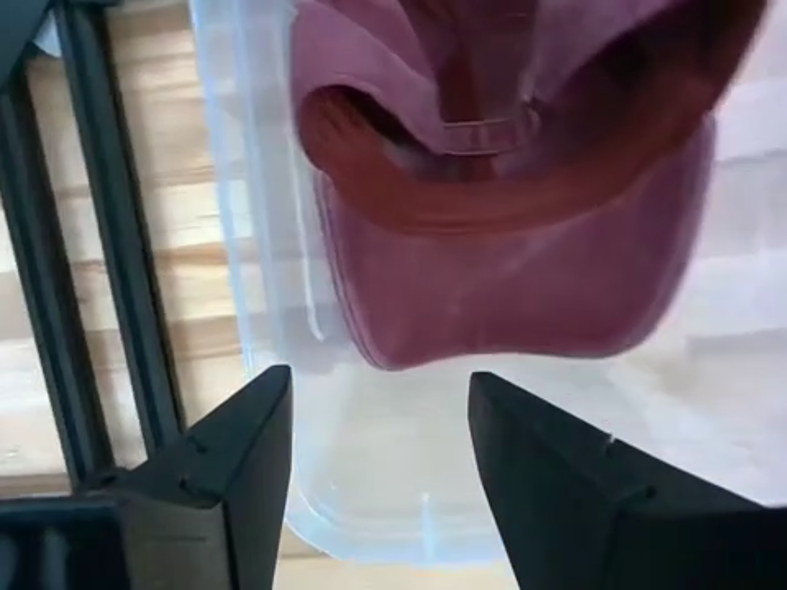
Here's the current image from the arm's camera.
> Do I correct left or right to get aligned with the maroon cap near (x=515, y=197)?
right
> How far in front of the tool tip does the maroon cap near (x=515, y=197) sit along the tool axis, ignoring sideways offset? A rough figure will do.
roughly 16 cm
